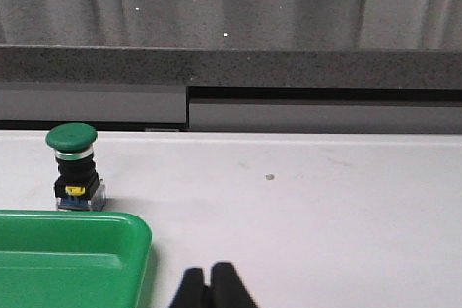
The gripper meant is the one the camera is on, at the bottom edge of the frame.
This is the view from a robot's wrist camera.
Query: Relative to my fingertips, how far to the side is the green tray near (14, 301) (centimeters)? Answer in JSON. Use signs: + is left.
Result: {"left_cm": 13.3}
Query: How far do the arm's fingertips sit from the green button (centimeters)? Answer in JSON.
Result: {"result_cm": 28.3}
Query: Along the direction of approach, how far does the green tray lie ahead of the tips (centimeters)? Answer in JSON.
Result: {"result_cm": 17.8}
